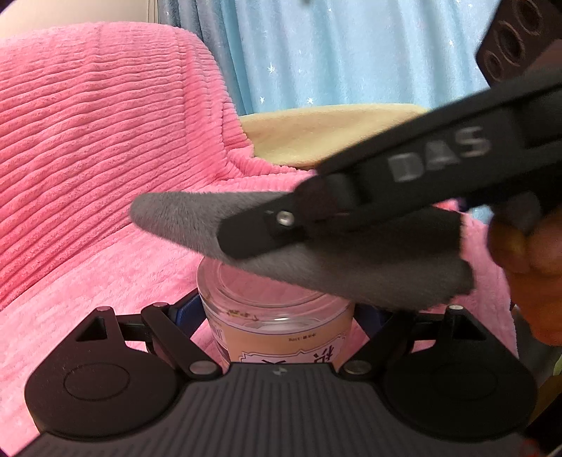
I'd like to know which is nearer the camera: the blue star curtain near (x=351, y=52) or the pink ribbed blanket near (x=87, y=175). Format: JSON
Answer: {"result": "pink ribbed blanket"}
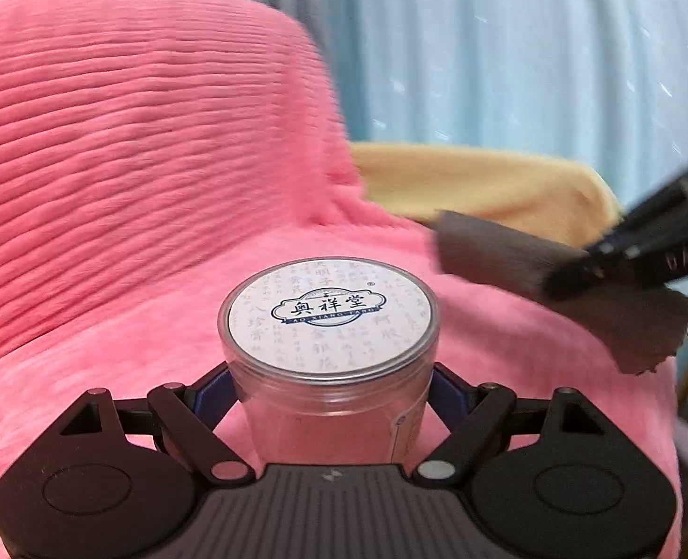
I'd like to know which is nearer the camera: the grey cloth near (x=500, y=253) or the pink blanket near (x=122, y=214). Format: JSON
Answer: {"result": "grey cloth"}
